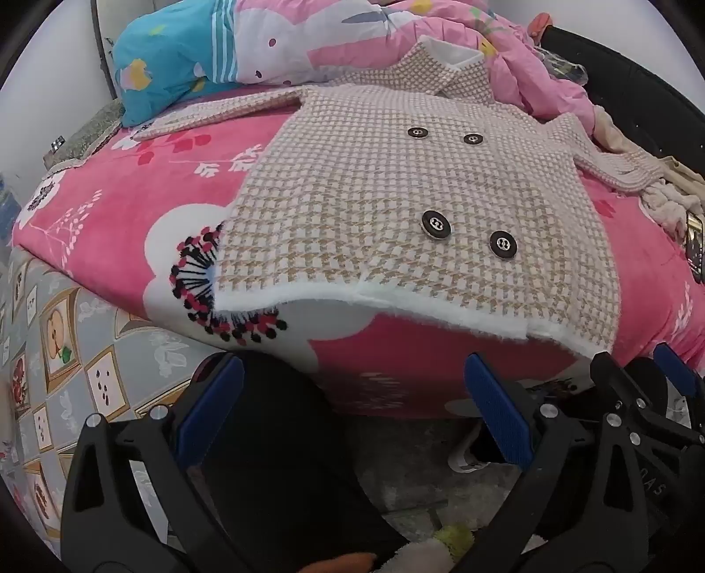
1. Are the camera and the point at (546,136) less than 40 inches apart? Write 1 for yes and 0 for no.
1
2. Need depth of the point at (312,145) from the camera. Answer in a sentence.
The camera sees the point at (312,145) at a depth of 11.5 inches.
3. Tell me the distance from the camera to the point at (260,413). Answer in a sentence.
The camera is separated from the point at (260,413) by 7.3 inches.
